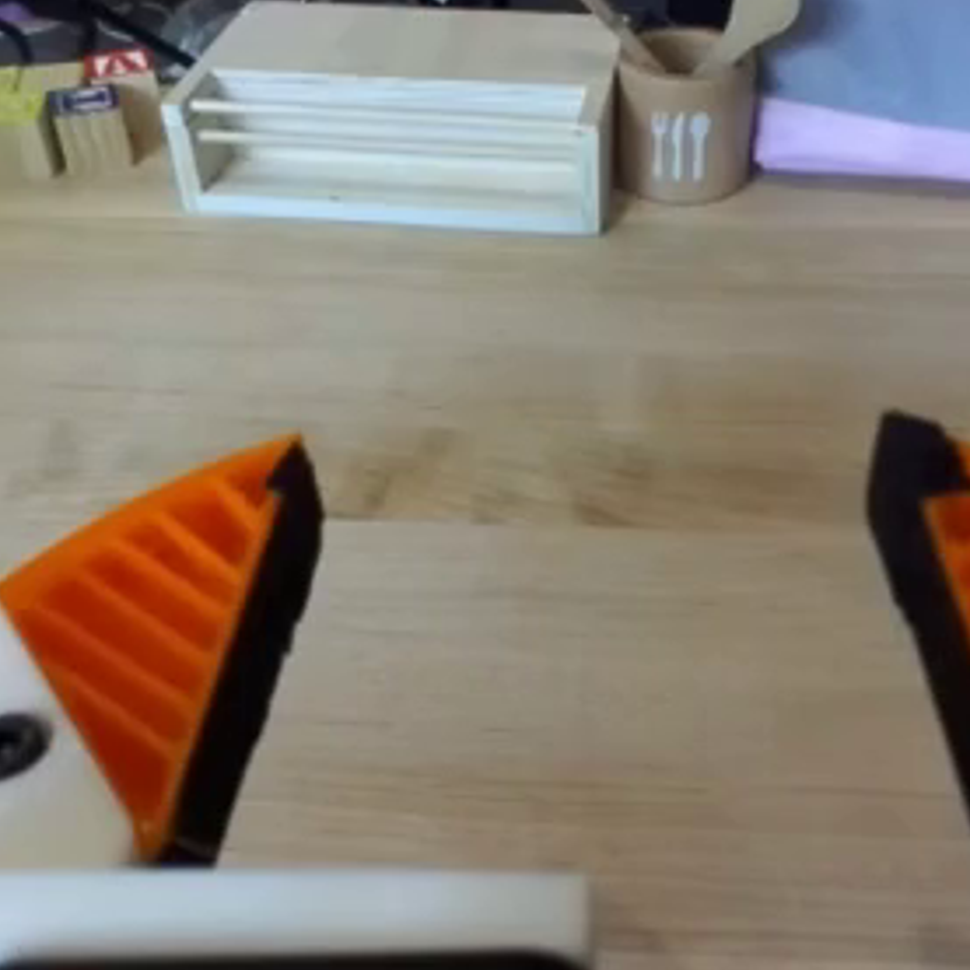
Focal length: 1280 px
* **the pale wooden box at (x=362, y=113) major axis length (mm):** 191
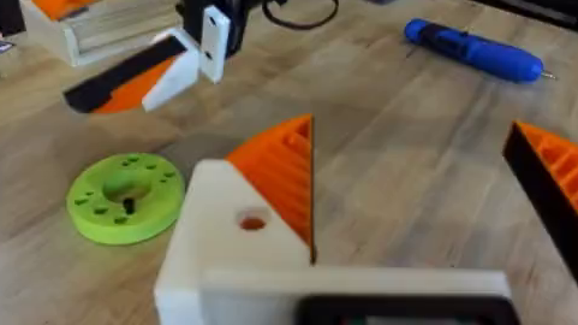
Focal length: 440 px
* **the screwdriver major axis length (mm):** 243
